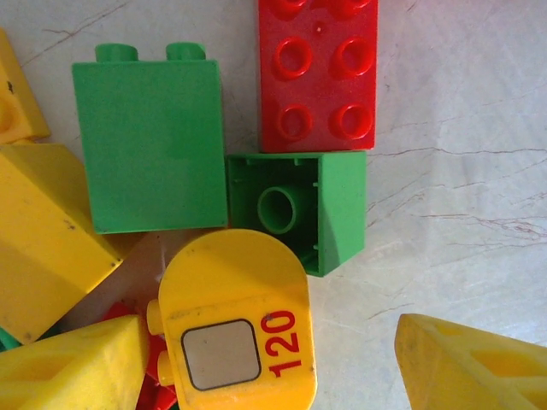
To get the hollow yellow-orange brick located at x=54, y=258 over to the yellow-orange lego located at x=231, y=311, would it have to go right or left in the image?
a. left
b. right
b
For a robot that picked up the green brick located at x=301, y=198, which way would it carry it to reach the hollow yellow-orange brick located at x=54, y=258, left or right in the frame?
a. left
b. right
a
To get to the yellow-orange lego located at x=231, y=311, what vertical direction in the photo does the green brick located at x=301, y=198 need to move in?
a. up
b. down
b
